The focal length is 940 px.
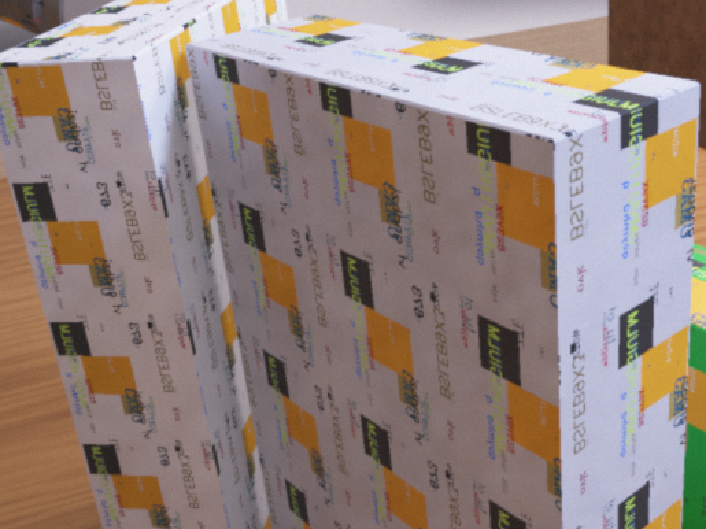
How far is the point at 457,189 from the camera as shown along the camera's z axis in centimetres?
25.0

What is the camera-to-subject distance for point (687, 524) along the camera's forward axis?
412mm

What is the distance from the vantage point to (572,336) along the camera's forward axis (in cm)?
24.2

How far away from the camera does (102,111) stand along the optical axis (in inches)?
12.82

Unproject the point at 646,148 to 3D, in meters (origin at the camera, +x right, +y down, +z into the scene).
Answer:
(0.076, -0.030, 0.238)

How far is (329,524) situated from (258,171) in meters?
0.152

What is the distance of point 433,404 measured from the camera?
0.975 ft

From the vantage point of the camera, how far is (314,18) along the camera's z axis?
0.369 metres

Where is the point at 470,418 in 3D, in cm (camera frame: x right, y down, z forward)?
(3.5, 4.6, 28.3)

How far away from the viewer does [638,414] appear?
273mm

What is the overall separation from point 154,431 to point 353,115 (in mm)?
173

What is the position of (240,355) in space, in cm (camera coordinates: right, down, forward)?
(-4.8, 3.9, 41.5)

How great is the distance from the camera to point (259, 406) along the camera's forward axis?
1.345 feet

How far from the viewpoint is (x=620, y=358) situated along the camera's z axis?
10.19 inches
